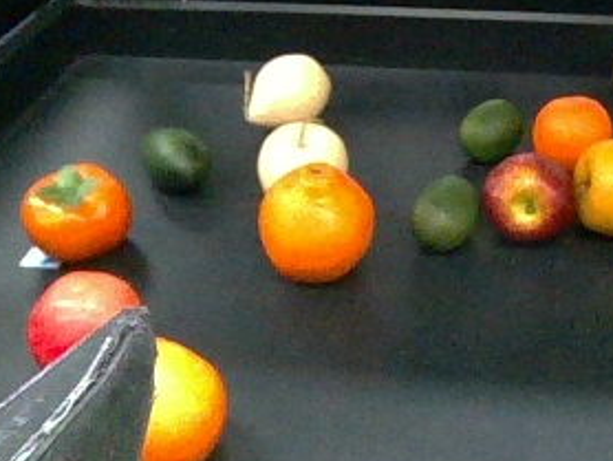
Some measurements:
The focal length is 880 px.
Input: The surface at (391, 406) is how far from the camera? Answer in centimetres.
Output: approx. 63.4 cm
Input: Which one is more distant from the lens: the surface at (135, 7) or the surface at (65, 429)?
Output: the surface at (135, 7)
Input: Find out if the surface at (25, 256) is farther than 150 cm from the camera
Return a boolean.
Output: false
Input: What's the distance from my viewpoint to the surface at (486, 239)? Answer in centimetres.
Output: approx. 77.3 cm
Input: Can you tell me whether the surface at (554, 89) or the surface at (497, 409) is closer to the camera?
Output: the surface at (497, 409)
